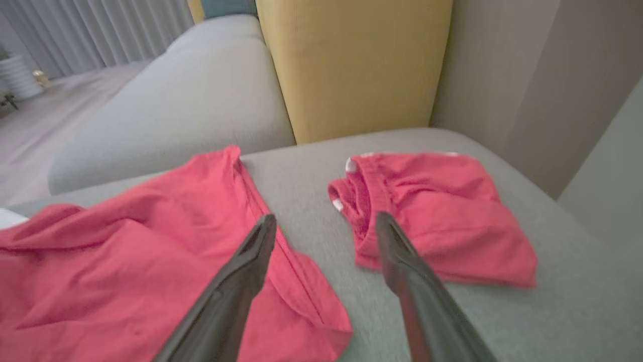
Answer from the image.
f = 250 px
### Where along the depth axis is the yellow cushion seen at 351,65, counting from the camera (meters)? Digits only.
0.433

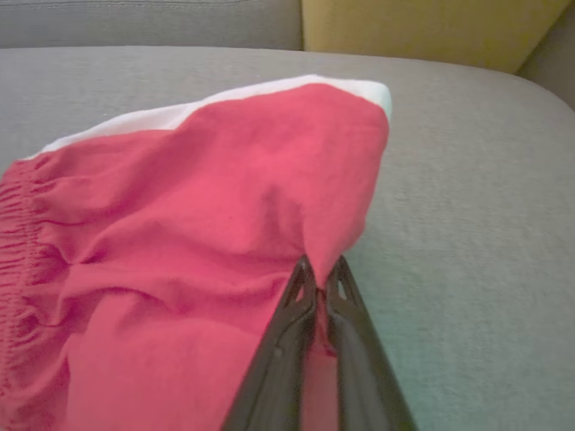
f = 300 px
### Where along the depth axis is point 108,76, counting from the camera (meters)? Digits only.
0.263

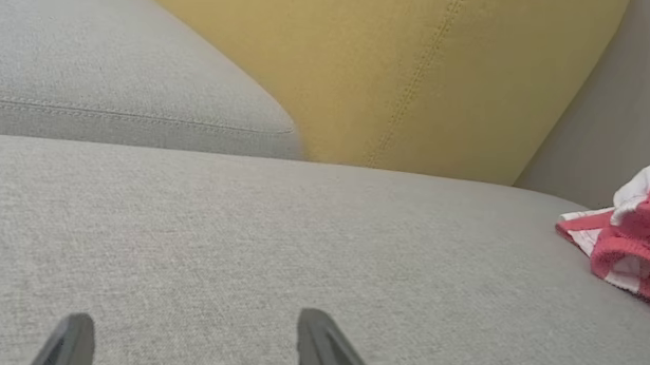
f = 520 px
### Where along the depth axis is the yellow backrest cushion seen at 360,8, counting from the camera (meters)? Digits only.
0.672

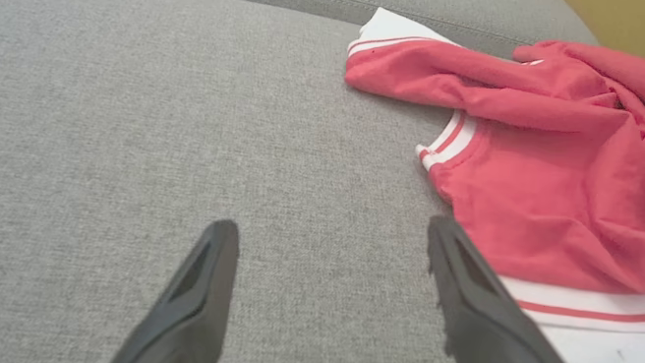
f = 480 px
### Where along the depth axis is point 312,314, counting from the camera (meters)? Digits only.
0.172

